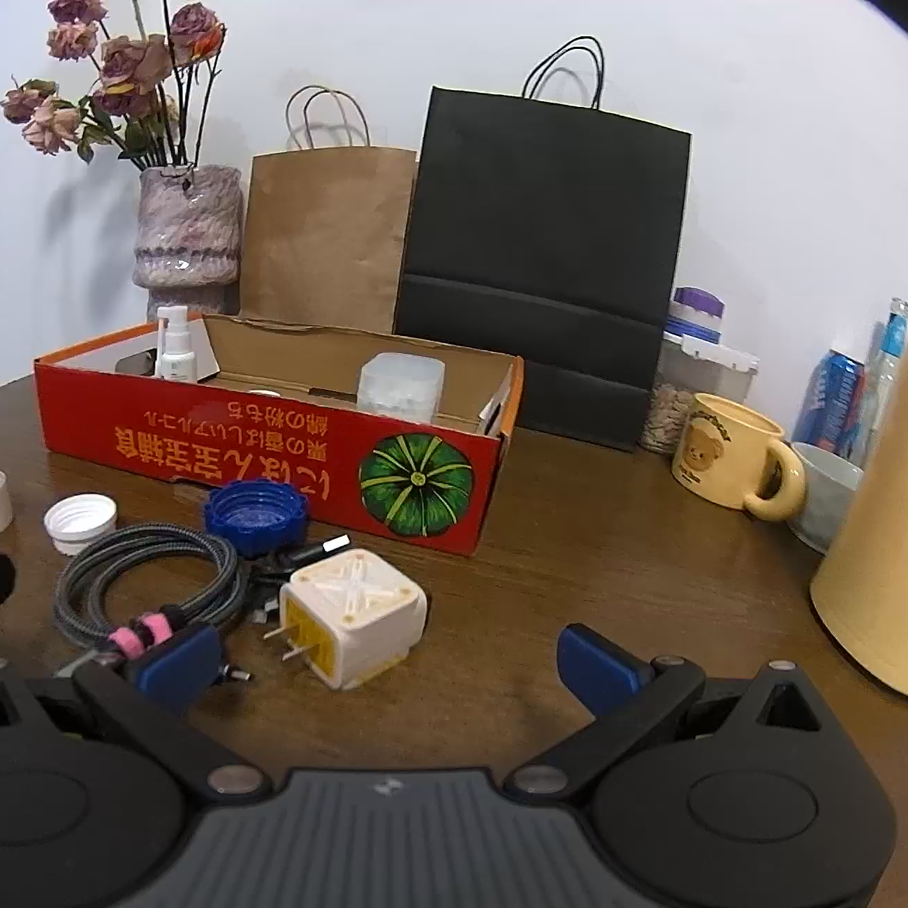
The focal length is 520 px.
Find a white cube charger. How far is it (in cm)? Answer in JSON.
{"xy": [352, 612], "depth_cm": 18.3}
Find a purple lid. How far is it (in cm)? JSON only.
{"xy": [693, 297], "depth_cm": 40.8}
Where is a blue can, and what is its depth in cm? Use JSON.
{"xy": [829, 418], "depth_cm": 44.4}
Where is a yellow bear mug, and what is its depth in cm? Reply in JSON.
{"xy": [728, 449], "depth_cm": 37.0}
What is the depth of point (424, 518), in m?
0.276
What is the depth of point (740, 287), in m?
0.468
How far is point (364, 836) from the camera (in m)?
0.046
